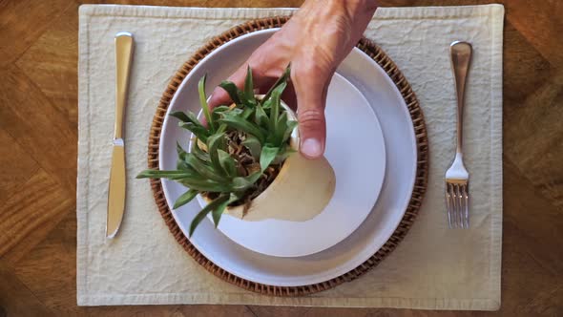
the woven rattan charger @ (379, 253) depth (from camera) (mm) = 851
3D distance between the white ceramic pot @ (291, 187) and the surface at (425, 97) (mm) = 264
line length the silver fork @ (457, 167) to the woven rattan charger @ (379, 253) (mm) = 136
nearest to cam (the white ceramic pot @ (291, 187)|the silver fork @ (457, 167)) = white ceramic pot
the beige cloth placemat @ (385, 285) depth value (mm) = 899
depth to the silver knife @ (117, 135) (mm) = 915
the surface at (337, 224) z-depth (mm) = 837
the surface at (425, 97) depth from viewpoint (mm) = 903
